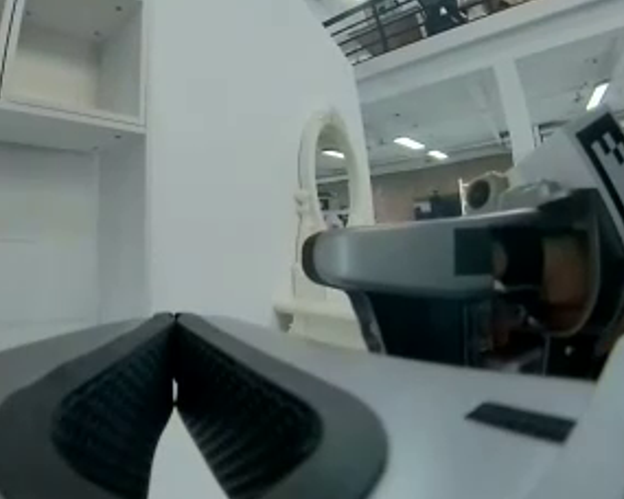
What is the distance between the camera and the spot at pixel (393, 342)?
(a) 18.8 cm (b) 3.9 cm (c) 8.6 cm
a
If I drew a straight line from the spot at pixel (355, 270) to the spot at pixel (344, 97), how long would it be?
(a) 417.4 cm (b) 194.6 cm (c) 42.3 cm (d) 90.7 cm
b
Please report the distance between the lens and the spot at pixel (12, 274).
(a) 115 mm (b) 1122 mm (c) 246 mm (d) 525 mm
d
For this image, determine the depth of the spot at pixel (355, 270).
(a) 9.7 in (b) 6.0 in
b
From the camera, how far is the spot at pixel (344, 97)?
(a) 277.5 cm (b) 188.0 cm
b
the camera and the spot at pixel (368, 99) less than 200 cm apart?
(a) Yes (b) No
b
